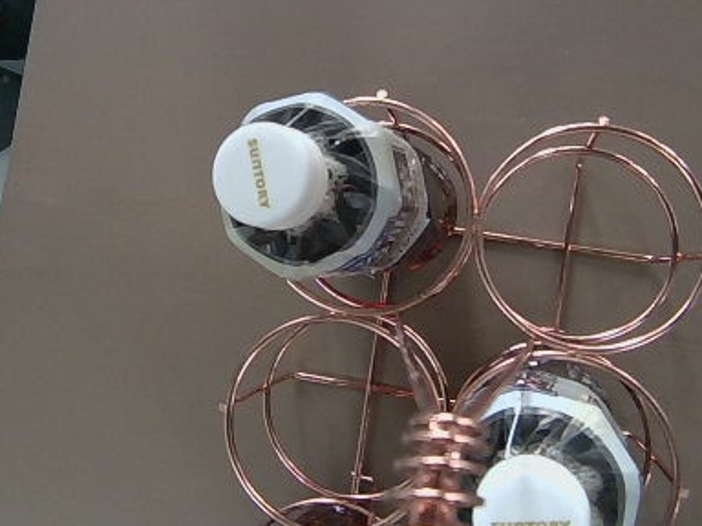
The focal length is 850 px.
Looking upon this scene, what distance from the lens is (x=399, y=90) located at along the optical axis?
0.45 meters

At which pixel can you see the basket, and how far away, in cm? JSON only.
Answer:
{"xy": [591, 234], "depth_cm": 43.0}

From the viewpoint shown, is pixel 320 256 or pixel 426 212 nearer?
pixel 320 256

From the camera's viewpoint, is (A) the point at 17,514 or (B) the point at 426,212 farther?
(A) the point at 17,514

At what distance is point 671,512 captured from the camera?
0.42 meters

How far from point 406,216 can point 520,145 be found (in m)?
0.17

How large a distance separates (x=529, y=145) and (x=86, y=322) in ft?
0.85

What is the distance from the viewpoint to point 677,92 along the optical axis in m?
0.42

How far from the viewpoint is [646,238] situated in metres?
0.43

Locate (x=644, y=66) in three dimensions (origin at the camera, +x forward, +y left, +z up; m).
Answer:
(0.427, -0.147, 0.099)

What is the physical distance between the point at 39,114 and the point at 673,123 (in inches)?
13.53

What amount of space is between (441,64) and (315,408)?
193 mm

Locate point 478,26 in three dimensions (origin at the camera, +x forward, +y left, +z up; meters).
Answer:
(0.440, -0.066, 0.124)

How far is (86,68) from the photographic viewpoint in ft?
1.56

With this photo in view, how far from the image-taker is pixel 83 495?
474 millimetres

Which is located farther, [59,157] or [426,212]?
[59,157]

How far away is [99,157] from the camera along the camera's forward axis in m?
0.47

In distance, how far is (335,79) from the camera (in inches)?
17.81
